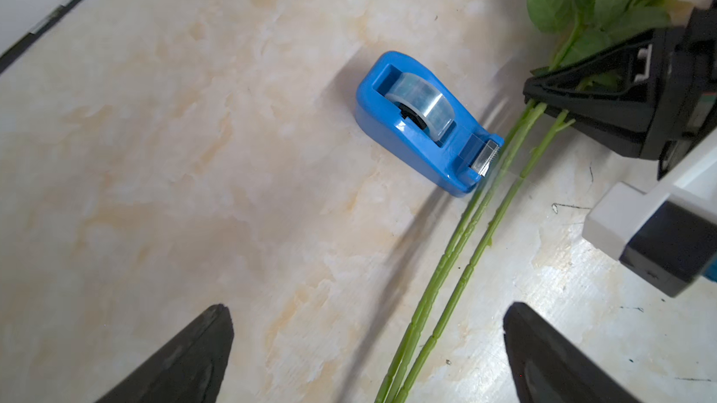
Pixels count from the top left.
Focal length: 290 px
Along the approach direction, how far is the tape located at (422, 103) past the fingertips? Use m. 0.128
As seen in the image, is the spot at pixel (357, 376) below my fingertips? yes
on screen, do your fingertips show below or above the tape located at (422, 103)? below
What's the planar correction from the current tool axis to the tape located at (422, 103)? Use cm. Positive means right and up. +3.9, +3.1
